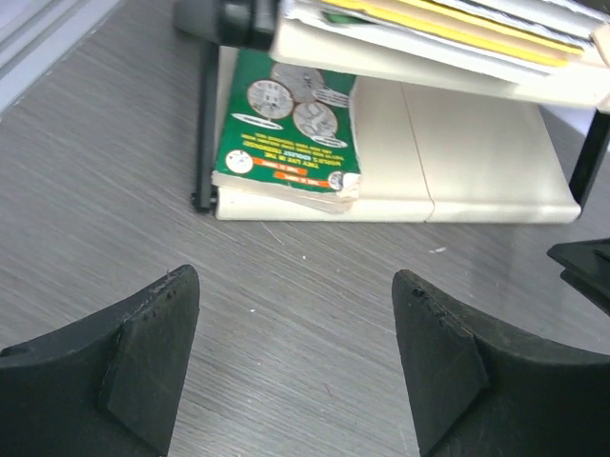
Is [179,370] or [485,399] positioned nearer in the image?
[485,399]

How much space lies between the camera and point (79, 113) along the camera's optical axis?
0.373 m

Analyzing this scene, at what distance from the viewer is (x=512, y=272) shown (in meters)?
0.482

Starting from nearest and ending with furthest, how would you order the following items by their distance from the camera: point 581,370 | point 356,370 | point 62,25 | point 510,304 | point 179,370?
point 581,370 → point 179,370 → point 356,370 → point 62,25 → point 510,304

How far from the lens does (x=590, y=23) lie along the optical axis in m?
0.195

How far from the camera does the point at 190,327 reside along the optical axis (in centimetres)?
13.8

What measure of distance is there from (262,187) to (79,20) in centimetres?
26.4

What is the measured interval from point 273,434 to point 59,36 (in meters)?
0.420

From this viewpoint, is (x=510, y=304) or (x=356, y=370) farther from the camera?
(x=510, y=304)

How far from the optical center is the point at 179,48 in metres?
0.437

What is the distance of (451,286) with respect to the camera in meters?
0.446

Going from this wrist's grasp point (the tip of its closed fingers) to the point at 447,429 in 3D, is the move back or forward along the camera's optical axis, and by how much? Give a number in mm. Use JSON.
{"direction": "back", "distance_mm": 55}

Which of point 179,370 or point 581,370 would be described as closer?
point 581,370

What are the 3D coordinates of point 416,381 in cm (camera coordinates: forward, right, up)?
(11.9, 3.3, -4.4)

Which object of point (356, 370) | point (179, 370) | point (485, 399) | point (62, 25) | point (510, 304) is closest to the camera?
point (485, 399)

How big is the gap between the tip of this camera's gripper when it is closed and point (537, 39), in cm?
16.6

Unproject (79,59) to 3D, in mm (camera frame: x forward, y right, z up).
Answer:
(394, -219, 164)

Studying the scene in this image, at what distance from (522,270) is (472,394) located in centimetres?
46.7

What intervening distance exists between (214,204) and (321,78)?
0.170 meters

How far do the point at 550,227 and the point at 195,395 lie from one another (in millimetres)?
475

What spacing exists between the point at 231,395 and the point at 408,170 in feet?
0.946

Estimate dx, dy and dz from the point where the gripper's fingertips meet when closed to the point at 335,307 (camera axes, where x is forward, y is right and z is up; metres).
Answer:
(0.240, 0.032, -0.057)

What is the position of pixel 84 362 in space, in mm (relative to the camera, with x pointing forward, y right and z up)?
(72, -39, -24)

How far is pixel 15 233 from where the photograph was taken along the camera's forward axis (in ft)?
1.049

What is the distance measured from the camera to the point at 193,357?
0.332 m

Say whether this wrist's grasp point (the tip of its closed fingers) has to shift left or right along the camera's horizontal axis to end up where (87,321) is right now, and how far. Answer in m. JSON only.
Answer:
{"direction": "left", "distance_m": 0.047}

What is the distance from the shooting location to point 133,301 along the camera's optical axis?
0.110m
